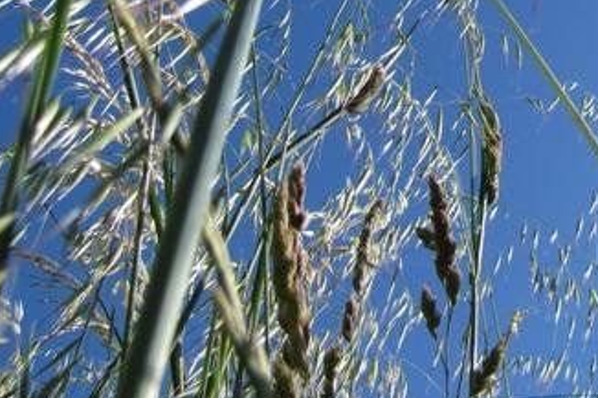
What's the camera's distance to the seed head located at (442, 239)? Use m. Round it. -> 0.55
